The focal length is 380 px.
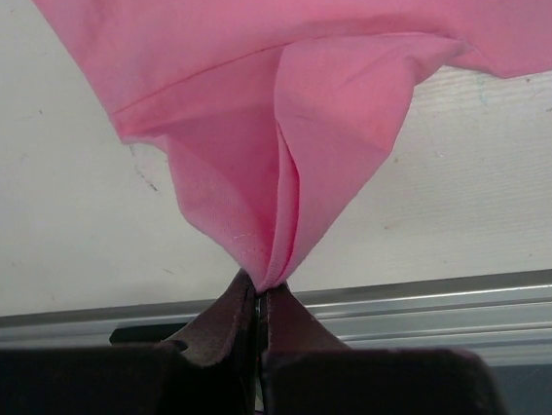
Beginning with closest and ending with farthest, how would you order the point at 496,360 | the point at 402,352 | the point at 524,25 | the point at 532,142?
1. the point at 402,352
2. the point at 524,25
3. the point at 532,142
4. the point at 496,360

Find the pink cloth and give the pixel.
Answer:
(288, 148)

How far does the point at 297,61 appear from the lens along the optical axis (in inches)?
8.12

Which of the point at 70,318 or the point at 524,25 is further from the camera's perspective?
the point at 70,318

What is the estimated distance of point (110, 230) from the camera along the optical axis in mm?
307

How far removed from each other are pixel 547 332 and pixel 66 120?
15.63 inches

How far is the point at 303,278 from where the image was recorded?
306 mm

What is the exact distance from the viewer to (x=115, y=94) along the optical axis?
0.24 meters

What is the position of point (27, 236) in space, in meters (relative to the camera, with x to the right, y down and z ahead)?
(-0.210, 0.024, 0.324)

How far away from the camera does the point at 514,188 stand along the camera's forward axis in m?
0.24

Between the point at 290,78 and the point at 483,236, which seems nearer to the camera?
the point at 290,78

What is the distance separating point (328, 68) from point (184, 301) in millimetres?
236

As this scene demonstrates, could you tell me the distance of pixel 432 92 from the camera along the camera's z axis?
0.22m

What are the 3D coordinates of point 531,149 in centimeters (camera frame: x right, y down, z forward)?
(15.7, -3.6, 22.7)

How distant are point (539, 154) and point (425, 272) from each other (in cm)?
11.2

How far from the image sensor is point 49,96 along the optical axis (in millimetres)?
253

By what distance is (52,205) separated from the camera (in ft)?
0.99

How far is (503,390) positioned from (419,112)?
0.907 feet
